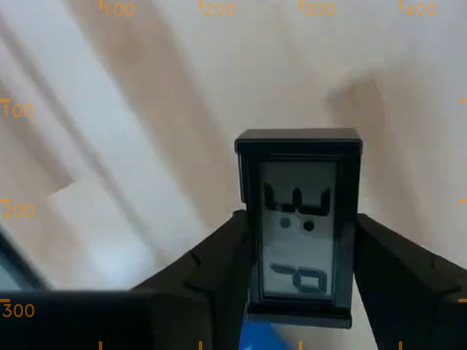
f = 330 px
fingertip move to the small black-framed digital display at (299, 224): 0.2 cm to the left; 0.6 cm up; 1.0 cm back
